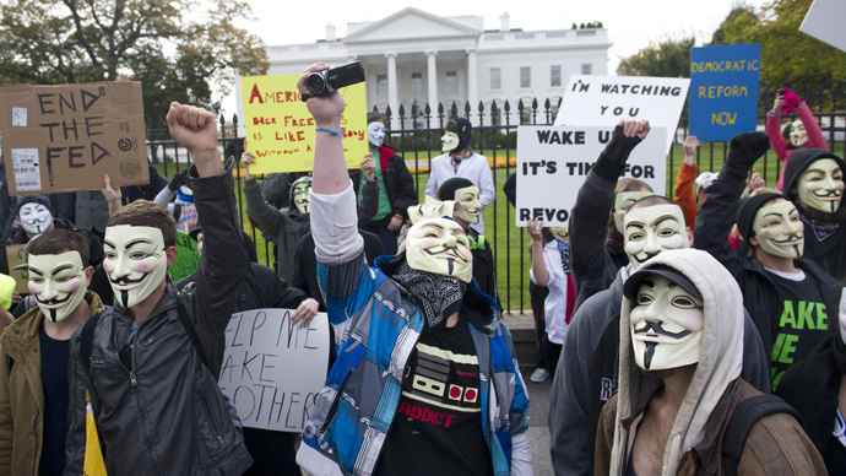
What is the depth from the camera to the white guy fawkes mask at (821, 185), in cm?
385.9
